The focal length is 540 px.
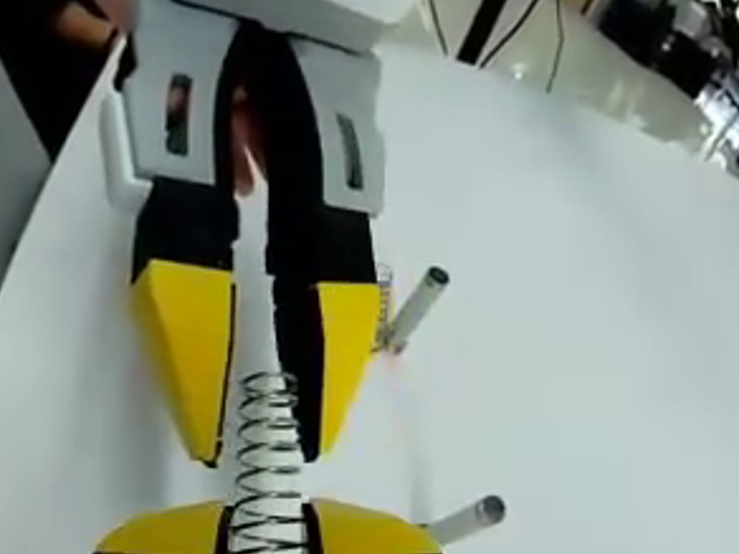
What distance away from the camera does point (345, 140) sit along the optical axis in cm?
16.2

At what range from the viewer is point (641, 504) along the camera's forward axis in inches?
10.94

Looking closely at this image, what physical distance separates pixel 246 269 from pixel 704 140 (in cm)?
454.9

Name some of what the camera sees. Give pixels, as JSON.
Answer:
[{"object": "spring", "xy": [272, 446]}]

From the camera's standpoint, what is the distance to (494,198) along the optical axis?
1.354 ft

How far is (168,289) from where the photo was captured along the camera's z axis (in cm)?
11.7

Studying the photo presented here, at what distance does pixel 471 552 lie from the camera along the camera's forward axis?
225mm

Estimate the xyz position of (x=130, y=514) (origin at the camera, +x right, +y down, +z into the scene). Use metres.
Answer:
(-0.090, 0.096, 0.182)

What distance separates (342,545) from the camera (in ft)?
0.283

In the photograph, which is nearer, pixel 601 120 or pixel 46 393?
pixel 46 393

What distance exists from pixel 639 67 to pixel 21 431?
518.0 cm

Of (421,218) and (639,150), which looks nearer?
(421,218)

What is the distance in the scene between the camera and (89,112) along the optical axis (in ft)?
1.051

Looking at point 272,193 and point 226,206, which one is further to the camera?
point 272,193

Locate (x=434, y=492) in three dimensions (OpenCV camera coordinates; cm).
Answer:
(3.4, 10.0, 23.9)

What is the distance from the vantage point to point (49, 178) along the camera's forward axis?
27.2 centimetres

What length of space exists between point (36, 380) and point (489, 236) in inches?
11.89

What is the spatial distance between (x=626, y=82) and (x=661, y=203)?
382.9 cm
